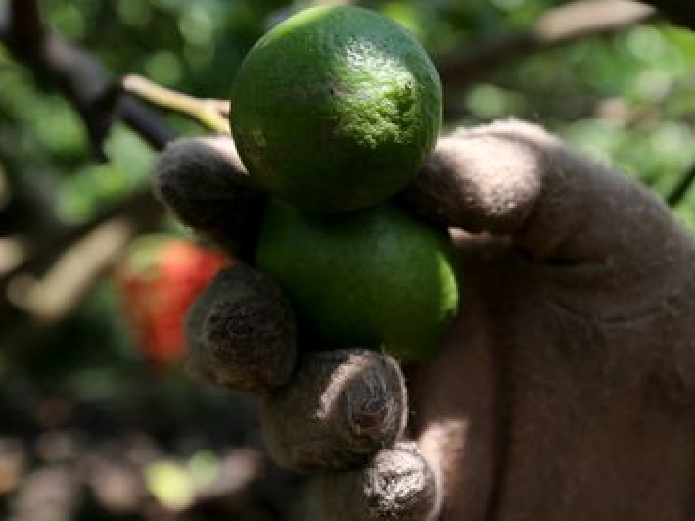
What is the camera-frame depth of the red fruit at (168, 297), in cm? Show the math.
Edge pixels: (195, 239), (141, 353)
Physical span across the line of sight ≈ 9.5 cm
Span in pixels = √((195 - 141)² + (353 - 239)²) = 126 px
Focal length ≈ 1230 px
Depth = focal length × physical span / span in pixels = 1230 × 9.5 / 126 = 92.7 cm
